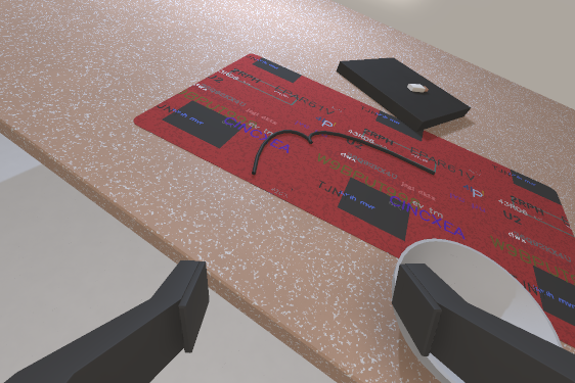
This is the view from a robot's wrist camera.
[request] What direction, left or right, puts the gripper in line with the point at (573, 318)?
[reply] Right.
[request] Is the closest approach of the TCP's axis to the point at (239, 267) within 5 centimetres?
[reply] no
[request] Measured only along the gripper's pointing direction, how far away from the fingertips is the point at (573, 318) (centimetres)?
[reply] 16.1 centimetres ahead.
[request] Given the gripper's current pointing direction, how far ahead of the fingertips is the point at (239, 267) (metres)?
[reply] Approximately 0.133 metres.
